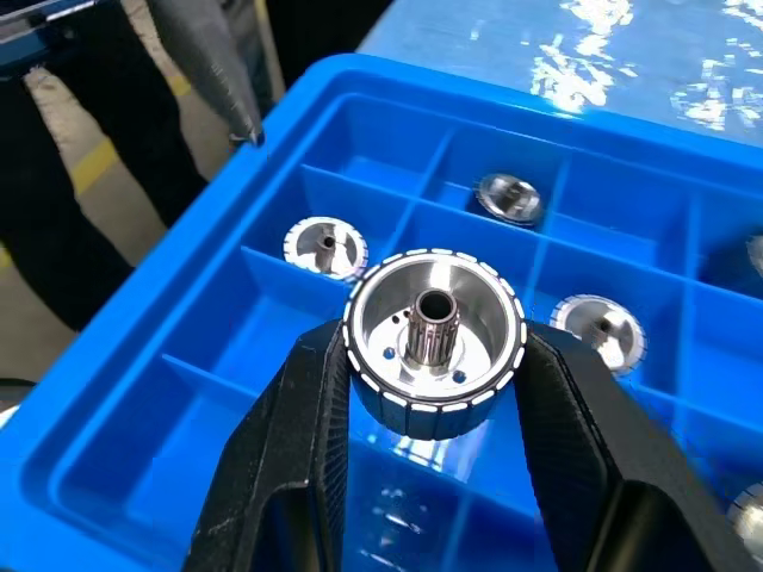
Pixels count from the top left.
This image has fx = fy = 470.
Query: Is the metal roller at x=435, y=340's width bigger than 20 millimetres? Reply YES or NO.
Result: YES
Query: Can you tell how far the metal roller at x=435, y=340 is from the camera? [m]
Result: 0.086 metres
